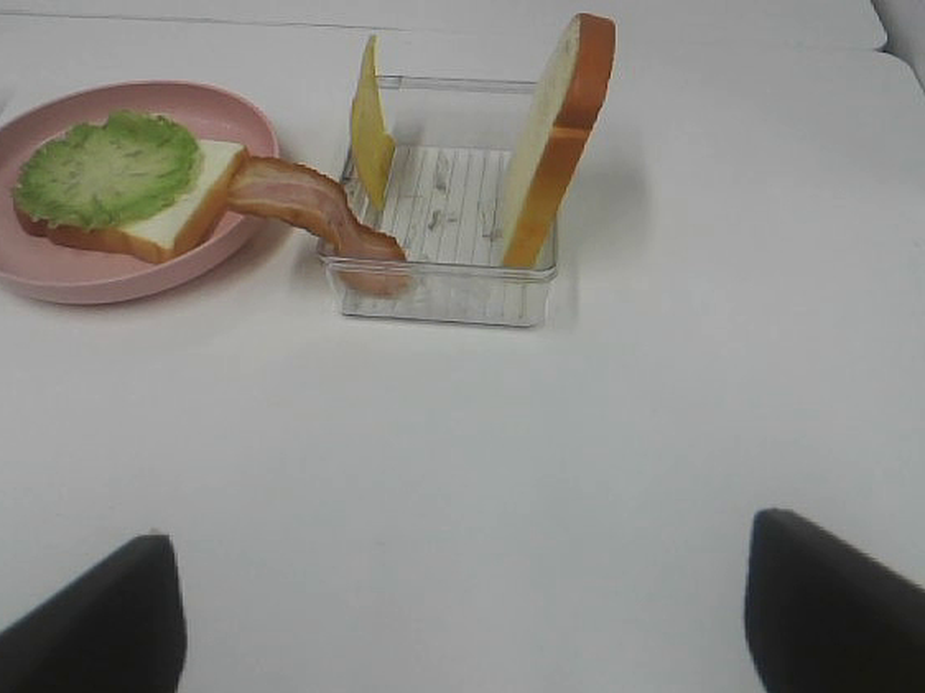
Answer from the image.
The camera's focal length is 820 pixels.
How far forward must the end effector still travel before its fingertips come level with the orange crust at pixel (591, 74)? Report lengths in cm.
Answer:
32.5
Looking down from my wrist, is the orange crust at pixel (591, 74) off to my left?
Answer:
No
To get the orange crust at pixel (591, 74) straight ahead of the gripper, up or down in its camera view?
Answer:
up
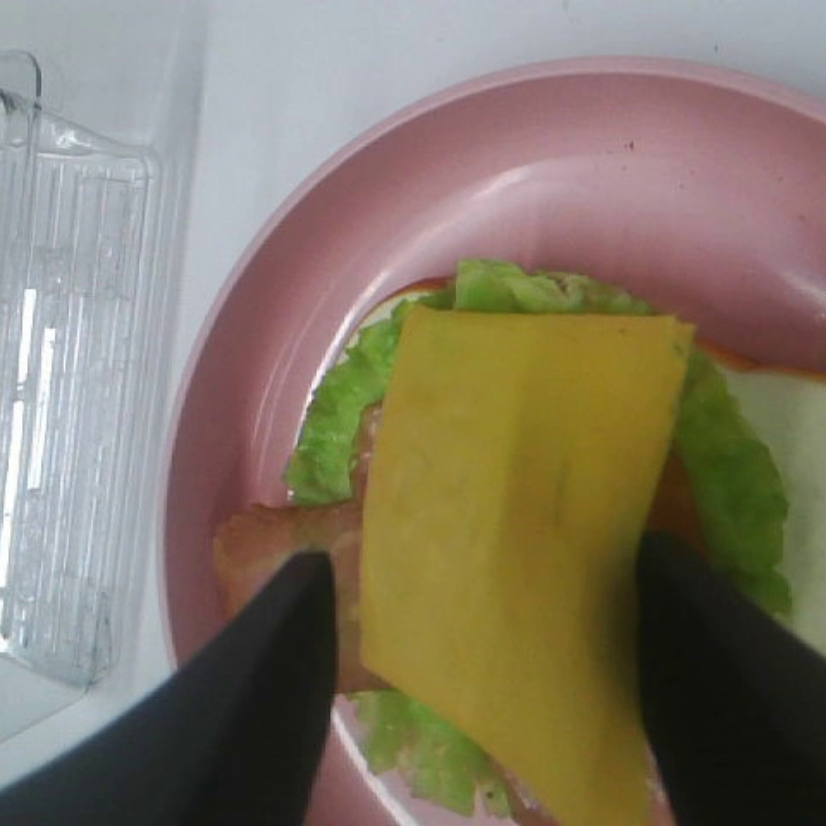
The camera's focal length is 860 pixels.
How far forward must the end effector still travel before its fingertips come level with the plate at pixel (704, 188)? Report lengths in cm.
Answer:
7.9
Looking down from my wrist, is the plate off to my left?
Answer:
No
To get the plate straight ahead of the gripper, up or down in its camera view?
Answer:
up
